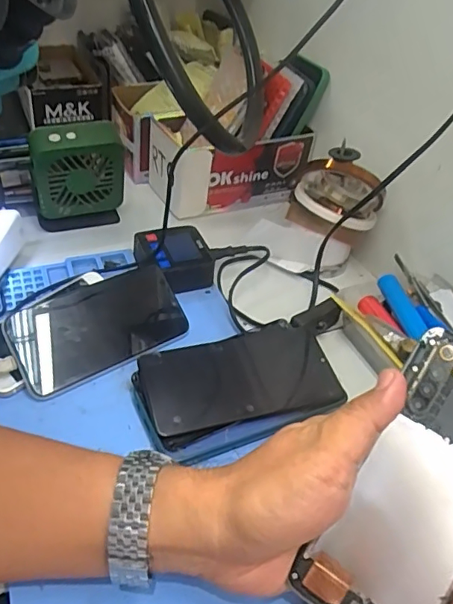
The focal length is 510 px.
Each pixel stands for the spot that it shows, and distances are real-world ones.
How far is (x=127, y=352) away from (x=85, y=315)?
0.046 metres

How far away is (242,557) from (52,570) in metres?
0.105

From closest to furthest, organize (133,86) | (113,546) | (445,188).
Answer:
(113,546) → (445,188) → (133,86)

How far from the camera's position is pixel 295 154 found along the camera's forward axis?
62.1 centimetres

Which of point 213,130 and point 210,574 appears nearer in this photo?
point 210,574

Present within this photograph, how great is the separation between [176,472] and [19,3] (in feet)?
0.859

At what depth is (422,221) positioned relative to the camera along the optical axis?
511 millimetres

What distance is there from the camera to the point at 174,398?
0.391m

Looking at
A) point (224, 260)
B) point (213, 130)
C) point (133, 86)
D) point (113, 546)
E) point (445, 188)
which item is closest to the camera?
point (113, 546)

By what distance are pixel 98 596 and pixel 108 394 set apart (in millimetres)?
143

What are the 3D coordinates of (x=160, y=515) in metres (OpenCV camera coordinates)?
(-0.034, 0.108, 0.263)

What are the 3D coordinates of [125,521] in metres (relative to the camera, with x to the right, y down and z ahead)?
(-0.052, 0.111, 0.261)

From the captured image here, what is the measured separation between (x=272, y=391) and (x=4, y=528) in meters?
0.215

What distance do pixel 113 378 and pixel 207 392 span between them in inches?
3.04

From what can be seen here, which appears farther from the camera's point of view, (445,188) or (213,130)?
(445,188)

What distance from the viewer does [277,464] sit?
25.8 cm

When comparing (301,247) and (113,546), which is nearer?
(113,546)

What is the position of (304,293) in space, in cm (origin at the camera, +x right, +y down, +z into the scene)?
(7.9, -0.9, 53.7)

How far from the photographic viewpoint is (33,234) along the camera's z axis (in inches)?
21.15

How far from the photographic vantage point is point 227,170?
0.583 meters

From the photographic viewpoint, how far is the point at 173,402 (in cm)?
38.8

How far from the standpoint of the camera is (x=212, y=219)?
622mm

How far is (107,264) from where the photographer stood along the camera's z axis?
0.506 m
